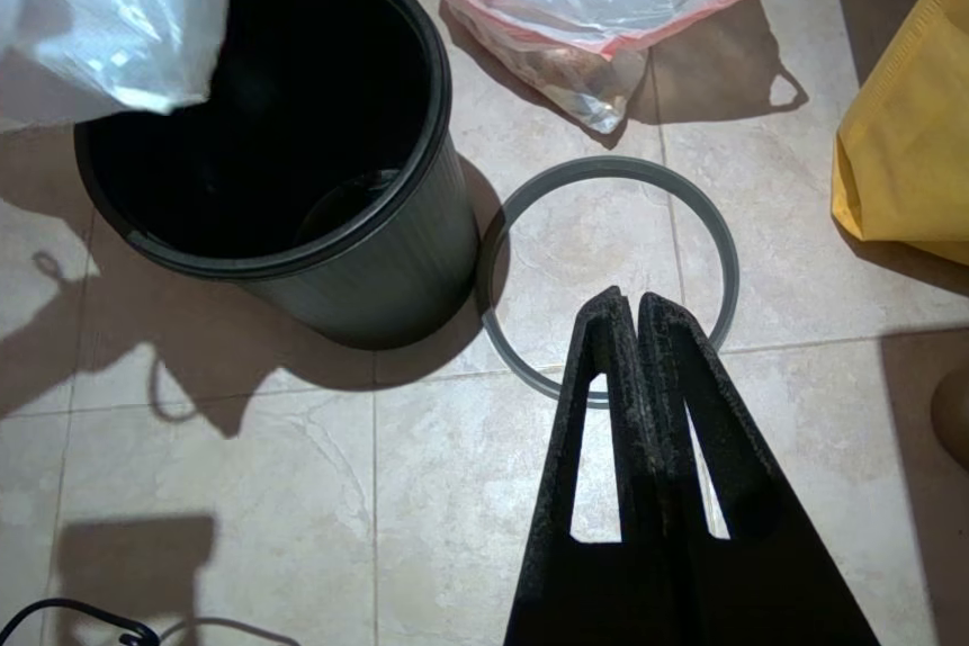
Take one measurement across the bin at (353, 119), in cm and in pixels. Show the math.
Actual size ≈ 22.0 cm
Edge pixels: (211, 279), (436, 28)
Apparent size = √((436 - 211)² + (279 - 28)²) = 337 px
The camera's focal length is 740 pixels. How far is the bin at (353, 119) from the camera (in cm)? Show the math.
Distance from the camera = focal length × actual size / apparent size = 740 × 22.0 / 337 = 48.3 cm
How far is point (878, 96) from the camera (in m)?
0.615
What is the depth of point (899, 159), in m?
0.607
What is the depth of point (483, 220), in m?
0.735
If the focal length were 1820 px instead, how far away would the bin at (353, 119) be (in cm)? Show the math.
Distance from the camera = focal length × actual size / apparent size = 1820 × 22.0 / 337 = 118.8 cm
